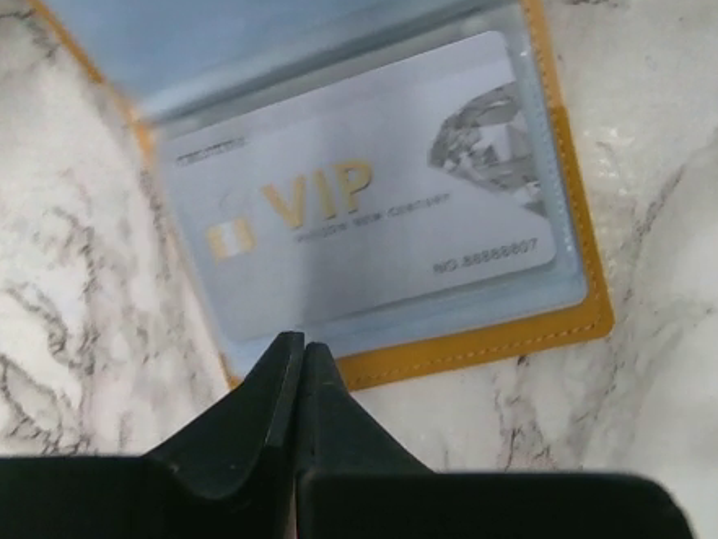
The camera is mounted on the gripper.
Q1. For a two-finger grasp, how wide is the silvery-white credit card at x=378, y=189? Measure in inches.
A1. 1.9 inches, roughly.

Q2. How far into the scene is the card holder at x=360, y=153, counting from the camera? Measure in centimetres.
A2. Looks like 13.0 centimetres.

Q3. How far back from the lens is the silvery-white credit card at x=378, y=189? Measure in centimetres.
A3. Roughly 13.1 centimetres from the viewpoint.

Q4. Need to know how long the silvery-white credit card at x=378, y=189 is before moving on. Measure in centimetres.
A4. Probably 7.9 centimetres.

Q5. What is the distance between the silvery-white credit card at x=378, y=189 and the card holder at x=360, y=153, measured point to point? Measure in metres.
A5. 0.008 metres or so.

